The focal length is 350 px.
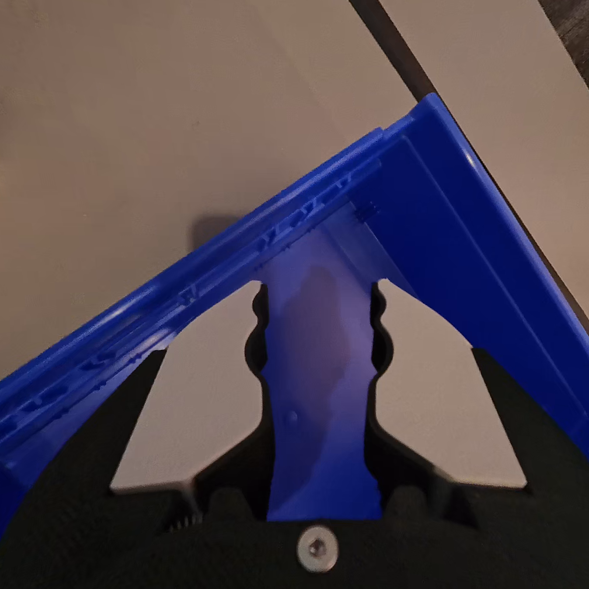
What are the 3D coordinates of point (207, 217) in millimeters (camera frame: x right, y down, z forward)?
(-54, -50, 236)

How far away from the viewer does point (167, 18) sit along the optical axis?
0.239m

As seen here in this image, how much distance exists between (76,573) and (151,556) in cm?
1.2

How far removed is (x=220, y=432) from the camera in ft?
0.237

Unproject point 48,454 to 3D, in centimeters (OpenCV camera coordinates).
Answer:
(-13.3, 8.8, 20.4)

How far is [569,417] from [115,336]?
0.257 m

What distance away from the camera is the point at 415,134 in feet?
0.573

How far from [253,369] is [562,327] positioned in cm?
17.3

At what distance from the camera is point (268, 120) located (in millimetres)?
249

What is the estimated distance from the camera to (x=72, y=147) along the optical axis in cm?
22.1

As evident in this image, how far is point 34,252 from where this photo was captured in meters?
0.213

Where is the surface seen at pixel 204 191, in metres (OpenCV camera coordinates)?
(-0.057, -0.066, 0.236)

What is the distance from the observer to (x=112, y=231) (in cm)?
22.3

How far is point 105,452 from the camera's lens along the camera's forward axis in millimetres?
70

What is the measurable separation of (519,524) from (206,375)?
0.226 feet

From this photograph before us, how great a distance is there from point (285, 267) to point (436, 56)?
0.221 metres

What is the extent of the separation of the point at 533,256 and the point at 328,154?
0.155m

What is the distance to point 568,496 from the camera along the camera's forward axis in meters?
0.055
